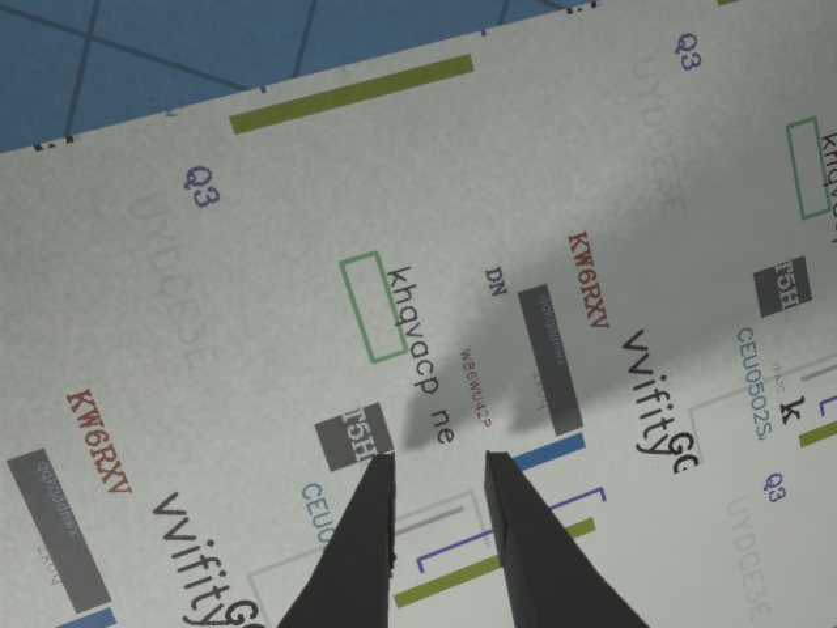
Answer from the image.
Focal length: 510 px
Along the line the hand is pointing, how far ahead of the fingertips does the sheet of paper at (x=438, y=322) lie? 0.022 m.
What left-right shift would put the TCP in line with the point at (x=191, y=88)? My estimate is 0.059 m left.
Please say distance from gripper finger tip until the point at (x=628, y=268). Around 0.077 m, I'd say.
Give me the range from the camera to the point at (x=191, y=88). About 0.120 m.
Should the hand be moved left or right to match up with the point at (x=13, y=264)? The point at (x=13, y=264)? left.
What depth does the camera see the point at (x=13, y=264) at? Roughly 0.118 m.
How far up or down in the gripper frame must the TCP shift to be aligned with the sheet of paper? Just 0.031 m up.
